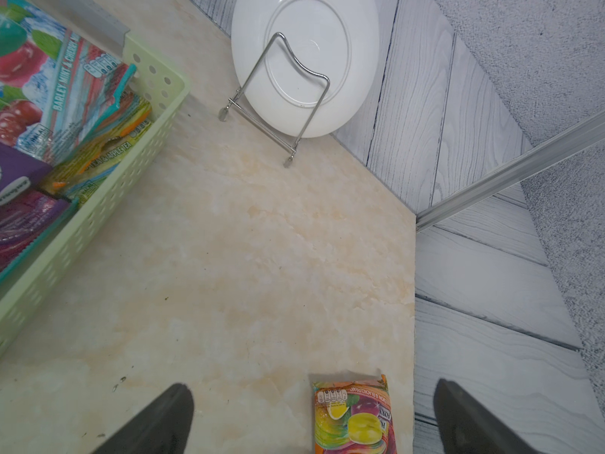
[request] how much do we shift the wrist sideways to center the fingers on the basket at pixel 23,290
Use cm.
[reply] 16 cm to the left
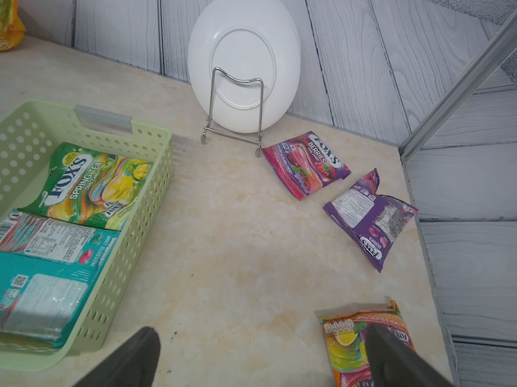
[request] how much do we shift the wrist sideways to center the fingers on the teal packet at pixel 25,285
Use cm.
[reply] 27 cm to the left
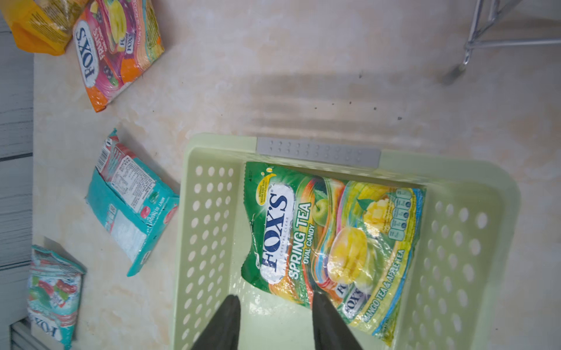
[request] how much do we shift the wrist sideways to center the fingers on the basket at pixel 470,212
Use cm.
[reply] 12 cm to the right
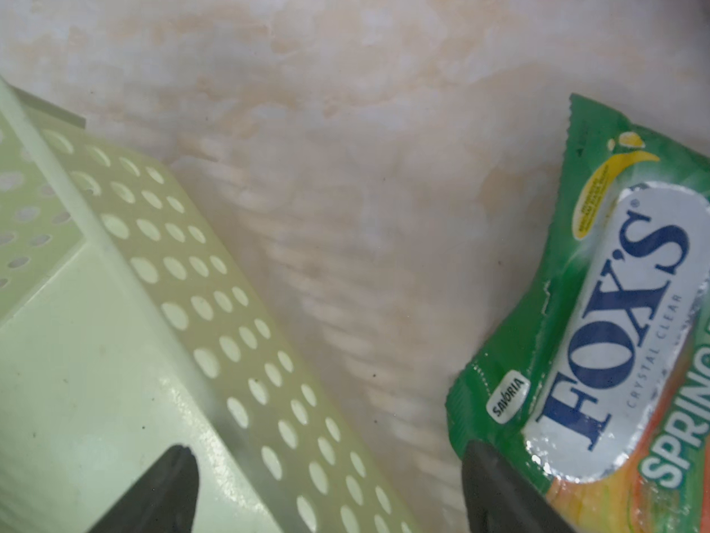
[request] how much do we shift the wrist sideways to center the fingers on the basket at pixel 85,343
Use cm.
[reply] 13 cm to the left
